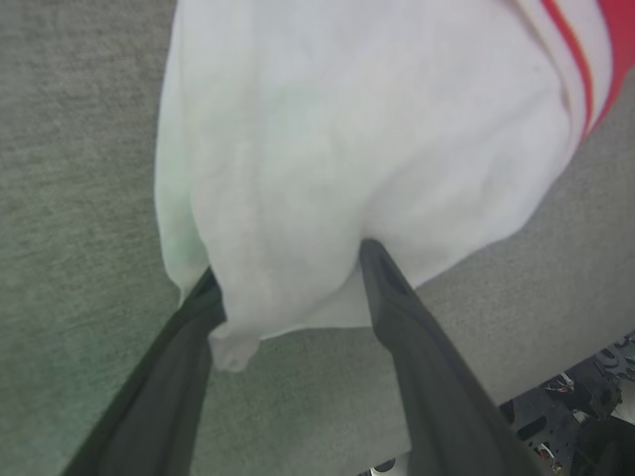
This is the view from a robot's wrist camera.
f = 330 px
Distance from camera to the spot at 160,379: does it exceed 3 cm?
yep
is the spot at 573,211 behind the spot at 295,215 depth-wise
yep
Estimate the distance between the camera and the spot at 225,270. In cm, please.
About 8.7 cm.
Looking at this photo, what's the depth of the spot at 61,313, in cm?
The spot at 61,313 sits about 8.2 cm away.
